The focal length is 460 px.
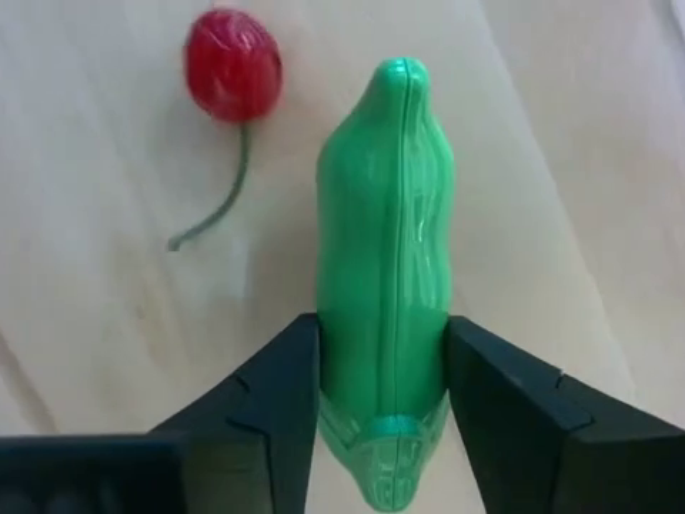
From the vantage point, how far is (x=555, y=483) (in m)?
0.062

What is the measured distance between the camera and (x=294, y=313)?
5.45 inches

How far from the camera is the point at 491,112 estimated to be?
0.134 meters

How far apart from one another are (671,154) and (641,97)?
0.064ft

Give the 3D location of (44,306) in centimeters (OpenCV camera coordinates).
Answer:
(-8.7, 1.4, 13.6)

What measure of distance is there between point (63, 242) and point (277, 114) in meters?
0.072

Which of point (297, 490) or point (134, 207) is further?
point (134, 207)

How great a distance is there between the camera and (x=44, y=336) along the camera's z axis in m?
0.137

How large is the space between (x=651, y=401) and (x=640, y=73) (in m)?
0.100

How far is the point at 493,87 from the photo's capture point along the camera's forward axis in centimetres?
13.4

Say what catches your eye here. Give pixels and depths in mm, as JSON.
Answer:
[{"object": "thin stem", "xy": [243, 159], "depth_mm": 134}, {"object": "green oblong plastic pepper", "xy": [384, 257], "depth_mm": 97}]

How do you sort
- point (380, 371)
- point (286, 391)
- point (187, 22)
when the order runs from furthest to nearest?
point (187, 22), point (380, 371), point (286, 391)

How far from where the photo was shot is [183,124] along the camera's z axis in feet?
0.435

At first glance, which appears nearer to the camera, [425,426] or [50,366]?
[425,426]

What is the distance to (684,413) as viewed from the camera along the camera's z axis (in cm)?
14.4

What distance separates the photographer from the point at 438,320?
0.332ft

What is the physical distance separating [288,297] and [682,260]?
0.120 metres

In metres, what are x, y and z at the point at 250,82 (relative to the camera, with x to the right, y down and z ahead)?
(-0.023, -0.043, 0.115)
